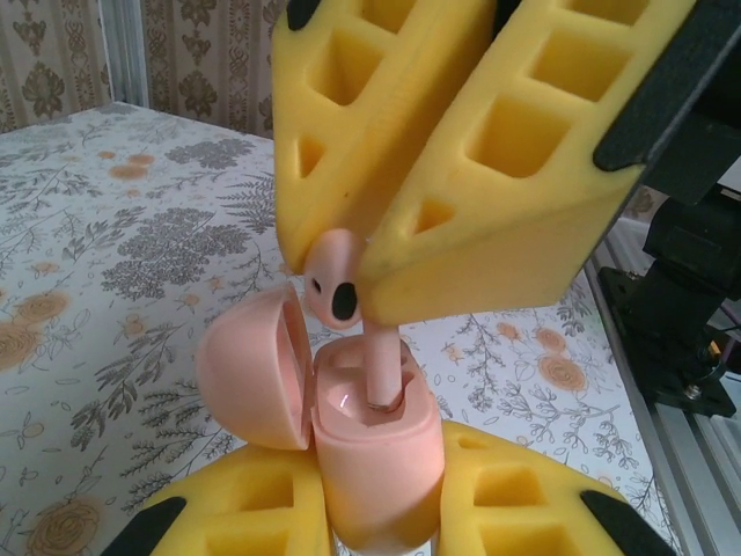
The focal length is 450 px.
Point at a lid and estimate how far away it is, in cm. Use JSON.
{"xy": [252, 356], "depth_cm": 6.6}
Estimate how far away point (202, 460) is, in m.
0.25
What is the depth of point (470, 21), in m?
0.07
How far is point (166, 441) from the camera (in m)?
0.25
